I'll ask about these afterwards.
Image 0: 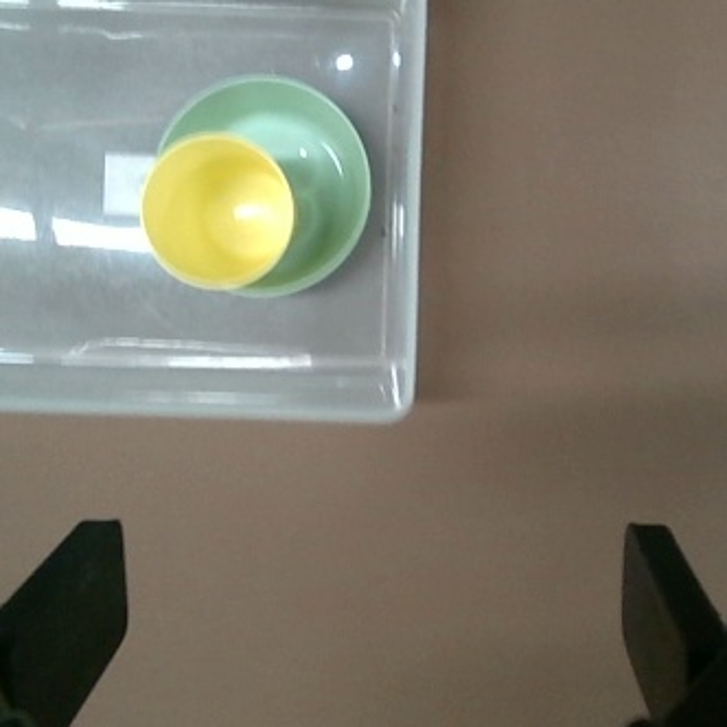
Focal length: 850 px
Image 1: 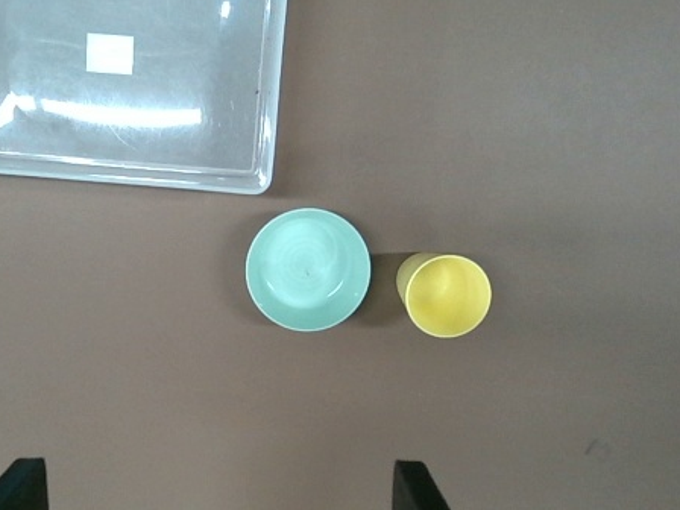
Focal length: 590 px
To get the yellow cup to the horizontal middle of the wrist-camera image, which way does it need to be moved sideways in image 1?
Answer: Left
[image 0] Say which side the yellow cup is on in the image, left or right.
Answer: Left
